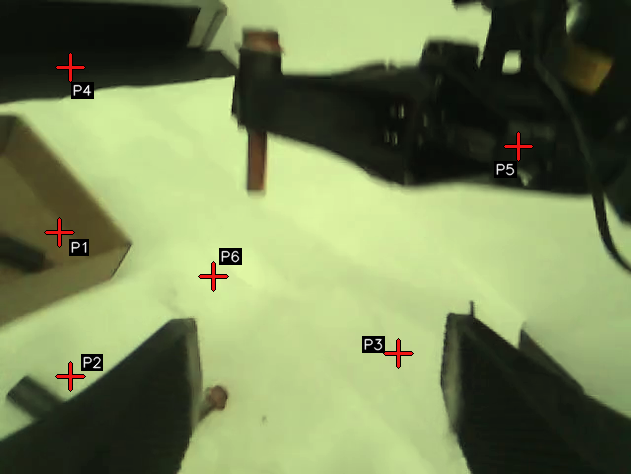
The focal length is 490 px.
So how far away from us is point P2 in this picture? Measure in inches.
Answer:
12.5 inches
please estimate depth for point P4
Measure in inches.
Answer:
21.1 inches
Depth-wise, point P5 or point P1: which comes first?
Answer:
point P5
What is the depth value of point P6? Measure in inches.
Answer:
17.3 inches
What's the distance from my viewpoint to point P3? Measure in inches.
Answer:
20.2 inches
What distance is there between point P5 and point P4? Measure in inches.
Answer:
19.9 inches
